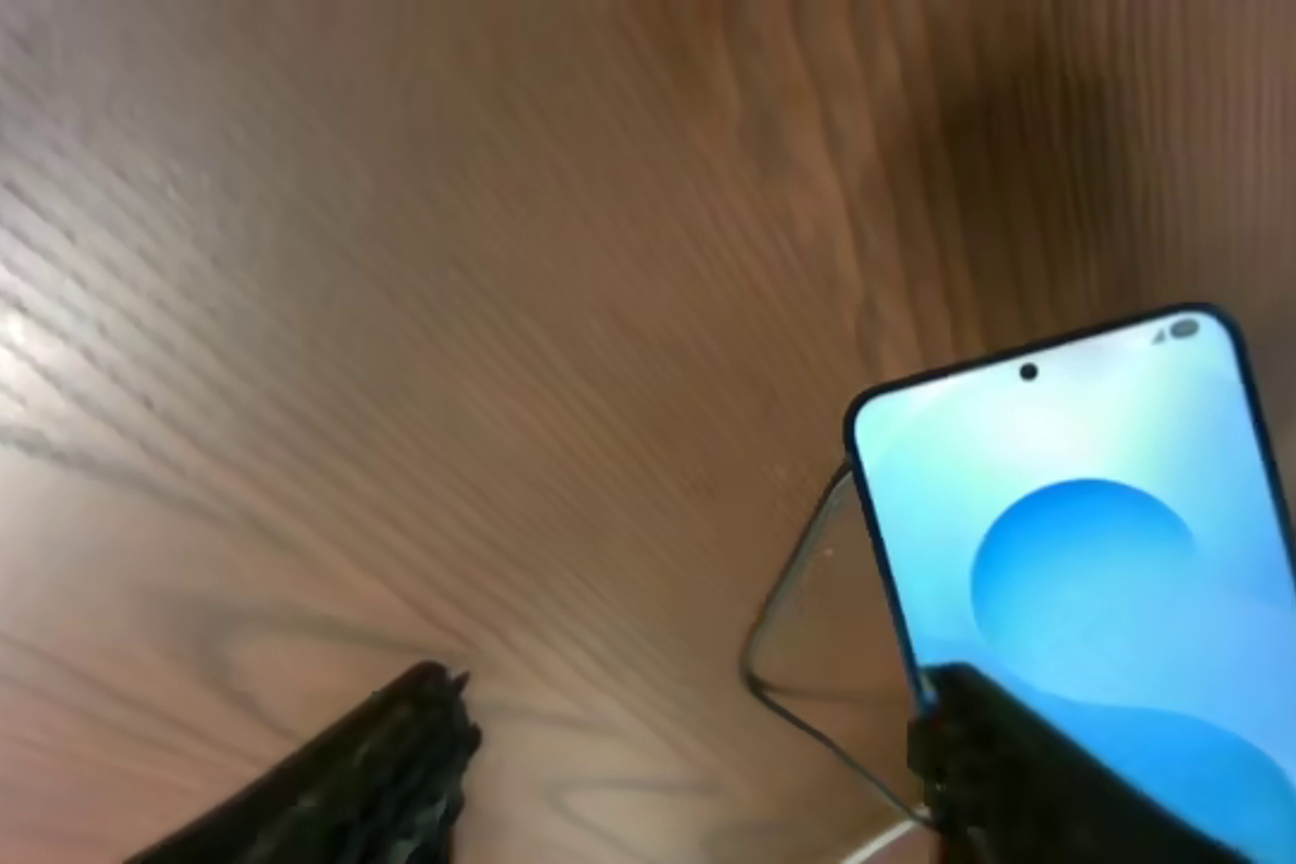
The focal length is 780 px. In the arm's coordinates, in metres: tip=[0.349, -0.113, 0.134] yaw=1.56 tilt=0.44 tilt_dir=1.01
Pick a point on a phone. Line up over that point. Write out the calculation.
Phone: pixel (1066, 469)
Where the gripper would land: (479, 238)
Error right in the image: about 0.088 m
Error up in the image: about -0.010 m
Image right, in the arm's axes = (cos(yaw), sin(yaw)) = (cos(1.56), sin(1.56)) = (0.011, 1.000)
Image up, in the arm's axes = (-sin(yaw), cos(yaw)) = (-1.000, 0.011)
Move = error right * image right + error up * image up = 0.088 * (0.011, 1.000) + (-0.010) * (-1.000, 0.011) = (0.011, 0.088) m
Target = tip + move = (0.349, -0.113) + (0.011, 0.088) = (0.360, -0.025) m
Length of the move = sqrt(0.011^2 + 0.088^2) = 0.089 m
Lined up to begin with (within 0.02 m)? 0.089 >= 0.02, so no
